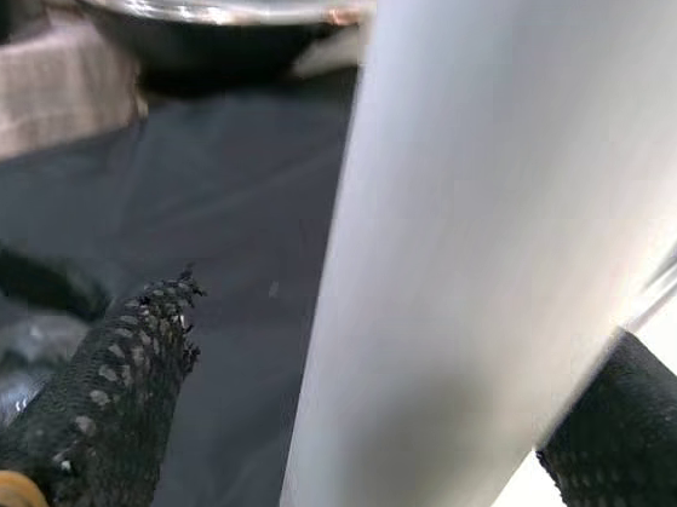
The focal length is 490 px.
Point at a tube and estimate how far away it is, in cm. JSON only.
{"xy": [512, 195], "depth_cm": 4.7}
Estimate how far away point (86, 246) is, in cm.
37.6
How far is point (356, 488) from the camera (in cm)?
7.2
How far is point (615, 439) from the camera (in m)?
0.06
